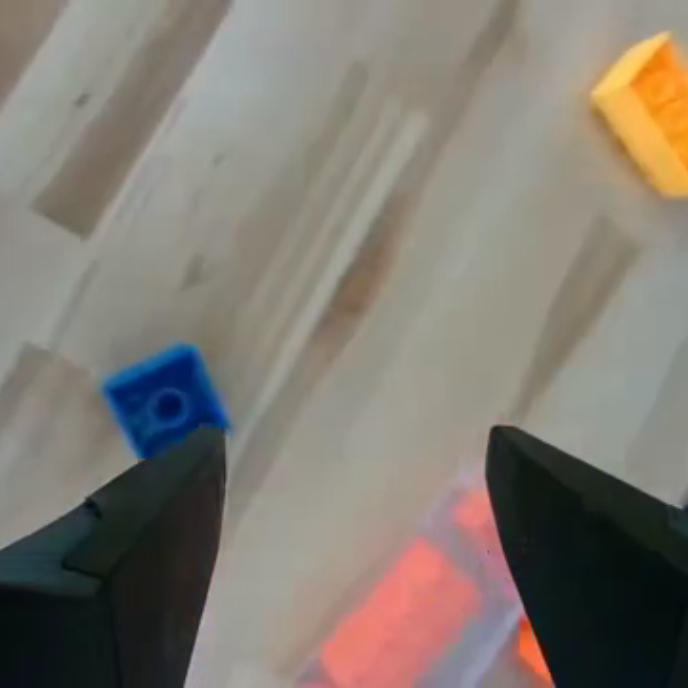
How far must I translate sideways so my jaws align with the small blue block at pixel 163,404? Left 6.1 cm
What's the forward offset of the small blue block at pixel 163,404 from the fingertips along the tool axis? ~9.7 cm
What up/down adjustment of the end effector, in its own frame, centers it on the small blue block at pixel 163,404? Down 3.5 cm
